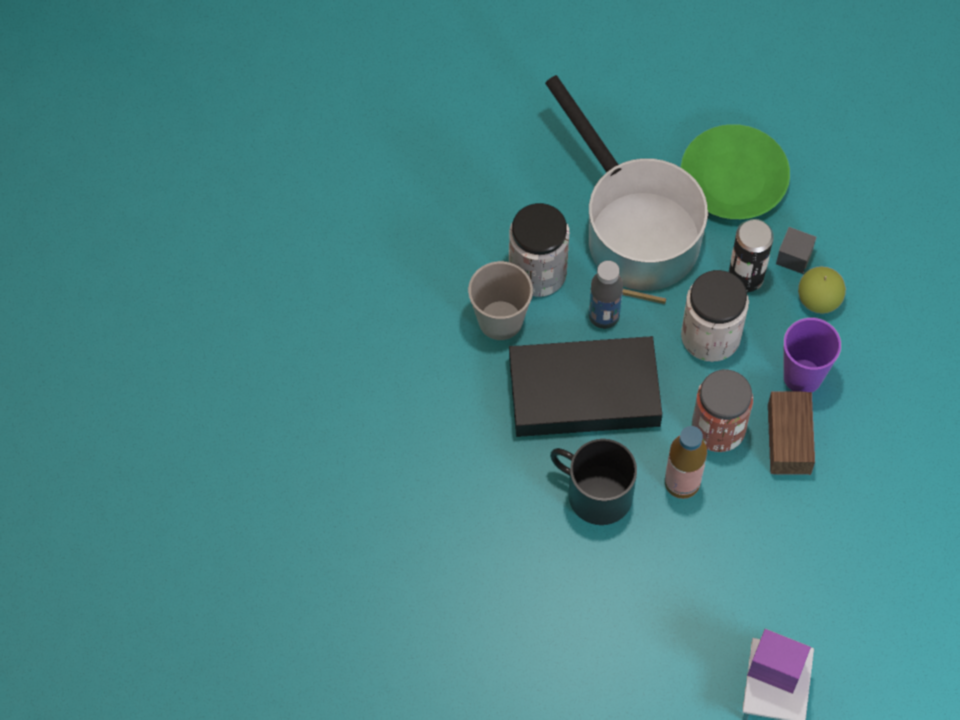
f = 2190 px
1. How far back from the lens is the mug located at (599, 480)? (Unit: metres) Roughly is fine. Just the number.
3.1
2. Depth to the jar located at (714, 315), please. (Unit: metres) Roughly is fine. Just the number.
3.0
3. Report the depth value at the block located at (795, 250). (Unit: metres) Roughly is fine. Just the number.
3.2
